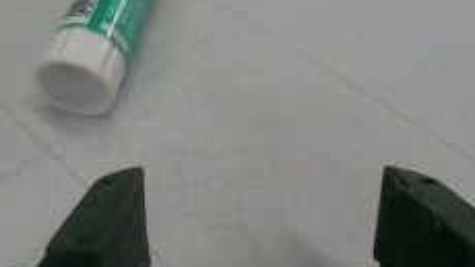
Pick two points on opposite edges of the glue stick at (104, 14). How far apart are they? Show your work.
True size ≈ 2.3 cm
Edges: (73, 2), (140, 28)
Size in the image = √((140 − 73)² + (28 − 2)²) = 72 px
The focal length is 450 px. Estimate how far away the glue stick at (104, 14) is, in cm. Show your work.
Depth = focal length × true size ÷ size in the image = 450 × 2.3 ÷ 72 = 14.4 cm
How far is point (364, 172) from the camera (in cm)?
14.3
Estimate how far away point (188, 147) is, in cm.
14.6
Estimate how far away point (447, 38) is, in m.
0.179
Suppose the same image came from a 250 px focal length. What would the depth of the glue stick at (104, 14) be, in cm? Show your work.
Depth = focal length × true size ÷ size in the image = 250 × 2.3 ÷ 72 = 8.0 cm
